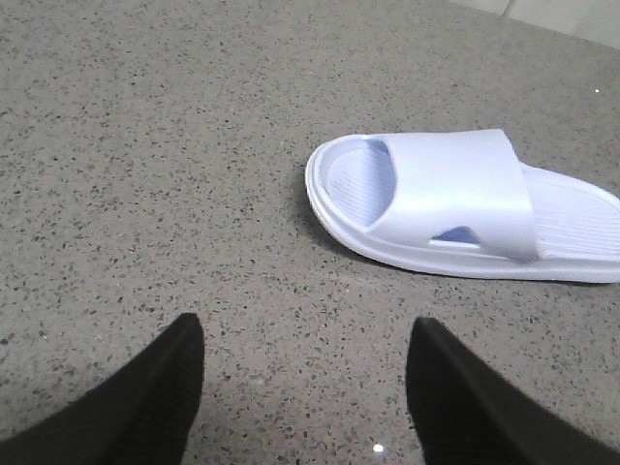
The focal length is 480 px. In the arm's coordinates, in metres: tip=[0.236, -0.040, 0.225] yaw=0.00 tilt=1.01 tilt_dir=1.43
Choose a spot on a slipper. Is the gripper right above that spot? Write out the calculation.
Slipper: at (440, 203)
Where the gripper would land: (236, 445)
Error right in the picture ≈ 0.096 m
Error up in the picture ≈ 0.122 m
Picture right, in the arm's axes = (cos(yaw), sin(yaw)) = (cos(0.00), sin(0.00)) = (1.000, 0.000)
Picture up, in the arm's axes = (-sin(yaw), cos(yaw)) = (0.000, 1.000)
Move = error right · picture right + error up · picture up = 0.096 · (1.000, 0.000) + 0.122 · (0.000, 1.000) = (0.096, 0.122) m
New position = tip + move = (0.236, -0.040) + (0.096, 0.122) = (0.332, 0.082) m
Distance to move = √(0.096² + 0.122²) = 0.155 m
Lined up (within 0.02 m)? 0.155 ≥ 0.02, so no
